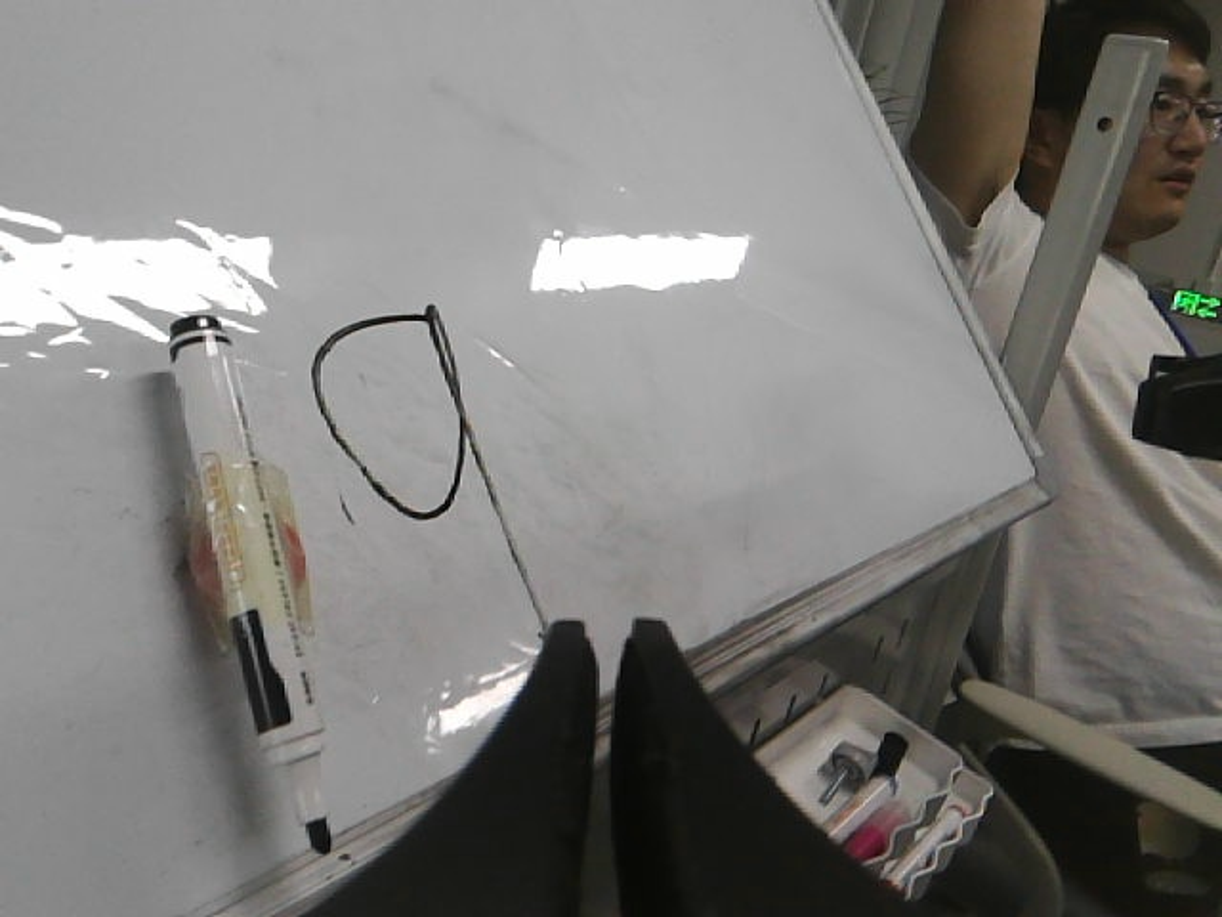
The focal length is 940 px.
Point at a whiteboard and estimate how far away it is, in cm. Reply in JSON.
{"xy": [736, 402], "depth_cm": 43.3}
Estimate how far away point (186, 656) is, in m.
0.225
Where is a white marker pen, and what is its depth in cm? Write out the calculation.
Location: (249, 545)
Opposite edges: (191, 318), (321, 852)
Span in the image = √((321 − 191)² + (852 − 318)²) = 550 px
True span ≈ 13.8 cm
Distance = focal length × true span ÷ span in the image = 940 × 13.8 ÷ 550 = 23.6 cm
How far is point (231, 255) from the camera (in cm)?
27.3
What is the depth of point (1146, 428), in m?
0.344
